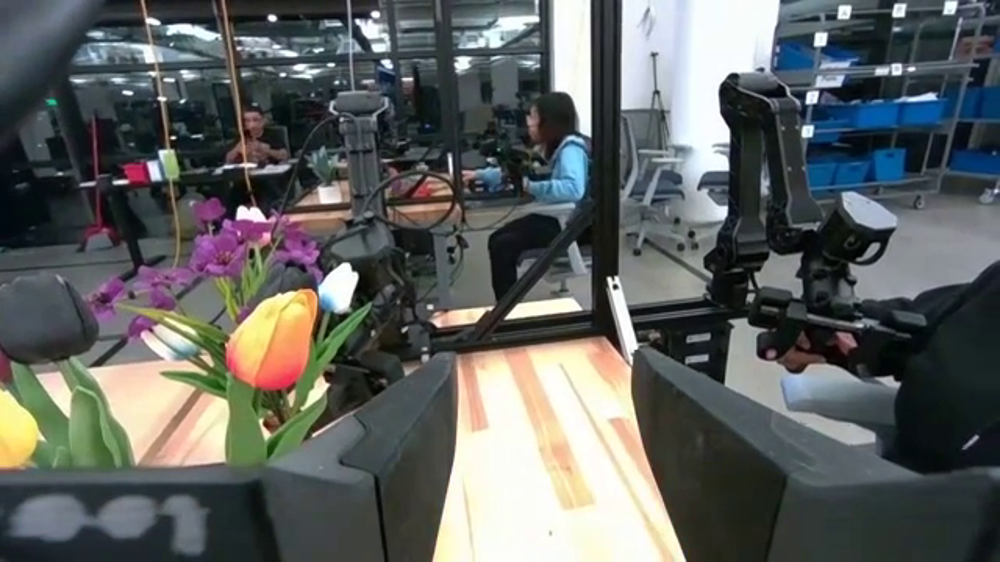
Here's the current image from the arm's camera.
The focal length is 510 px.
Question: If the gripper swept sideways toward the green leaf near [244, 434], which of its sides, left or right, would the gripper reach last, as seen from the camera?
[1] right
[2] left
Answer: 2

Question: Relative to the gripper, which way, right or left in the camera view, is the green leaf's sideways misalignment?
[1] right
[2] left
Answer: 2

